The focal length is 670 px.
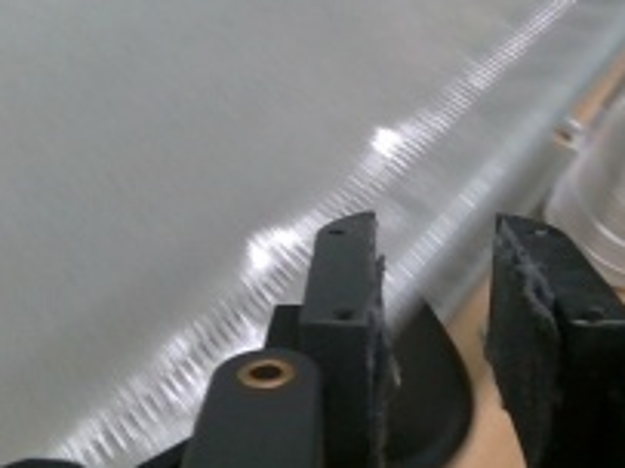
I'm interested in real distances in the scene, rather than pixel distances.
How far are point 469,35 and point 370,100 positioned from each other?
3.9 centimetres

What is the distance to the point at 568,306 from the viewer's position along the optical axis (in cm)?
7.7

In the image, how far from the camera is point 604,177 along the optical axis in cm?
33.6

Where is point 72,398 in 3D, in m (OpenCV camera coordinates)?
(-0.045, 0.031, 0.130)

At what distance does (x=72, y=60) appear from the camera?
0.170m

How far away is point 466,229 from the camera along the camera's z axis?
14.8 cm

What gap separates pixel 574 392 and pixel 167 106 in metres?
0.122

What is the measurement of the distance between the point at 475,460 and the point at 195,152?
0.227 metres

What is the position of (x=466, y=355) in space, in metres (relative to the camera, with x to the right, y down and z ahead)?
(0.081, 0.064, 0.344)

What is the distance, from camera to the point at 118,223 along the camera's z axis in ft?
0.491

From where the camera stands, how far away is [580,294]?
80 mm

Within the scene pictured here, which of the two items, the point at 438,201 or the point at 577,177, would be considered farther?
the point at 577,177

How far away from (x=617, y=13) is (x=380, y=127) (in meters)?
0.084

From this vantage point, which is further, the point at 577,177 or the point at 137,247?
the point at 577,177

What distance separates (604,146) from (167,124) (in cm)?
25.5

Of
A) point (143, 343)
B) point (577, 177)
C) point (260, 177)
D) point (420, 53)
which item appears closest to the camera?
point (143, 343)

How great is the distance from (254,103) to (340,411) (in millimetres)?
108

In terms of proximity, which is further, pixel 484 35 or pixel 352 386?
pixel 484 35

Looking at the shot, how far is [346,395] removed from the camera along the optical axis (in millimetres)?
77

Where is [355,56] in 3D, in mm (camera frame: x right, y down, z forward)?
(12, -47, 180)

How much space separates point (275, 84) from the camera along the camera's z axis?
173 mm

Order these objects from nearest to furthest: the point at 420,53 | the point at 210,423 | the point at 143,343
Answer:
the point at 210,423 < the point at 143,343 < the point at 420,53

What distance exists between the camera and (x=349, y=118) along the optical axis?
170mm
